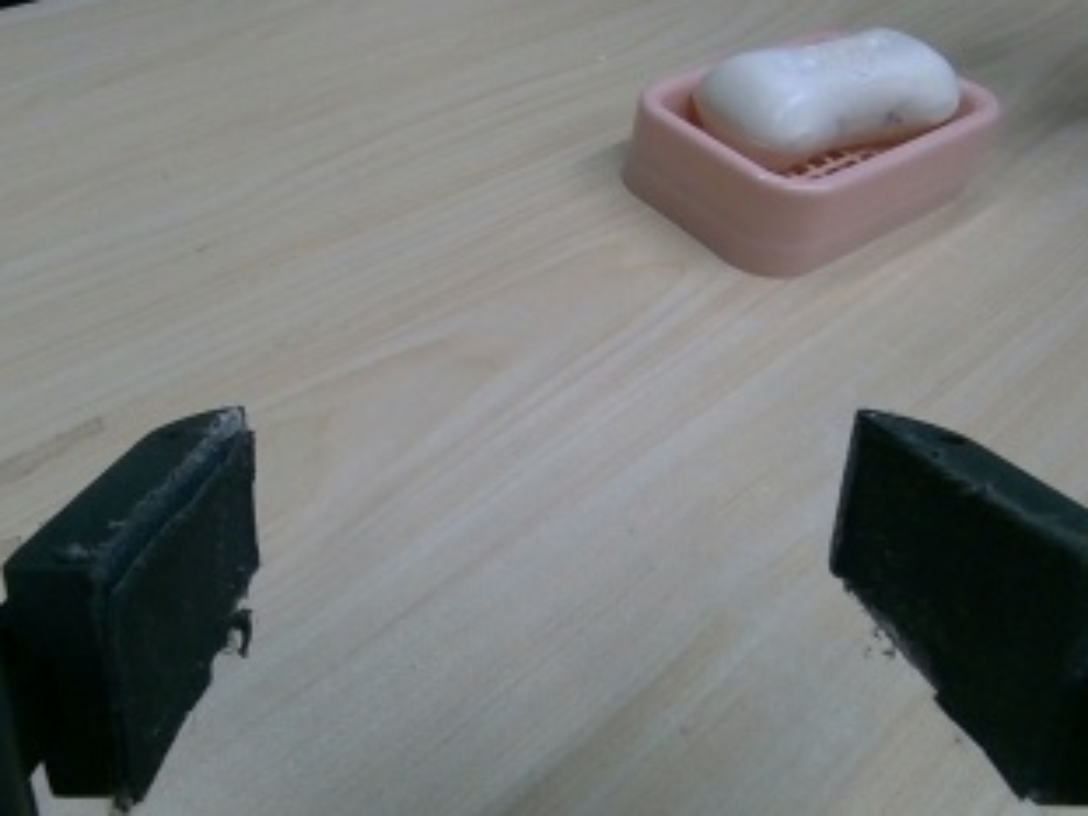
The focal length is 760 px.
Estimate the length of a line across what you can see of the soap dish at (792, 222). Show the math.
Actual size ≈ 12.5 cm
Edges: (628, 166), (963, 183)
Size in the image = √((963 - 628)² + (183 - 166)²) = 335 px
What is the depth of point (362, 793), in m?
0.152
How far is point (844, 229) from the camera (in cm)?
25.6
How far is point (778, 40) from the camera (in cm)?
38.2
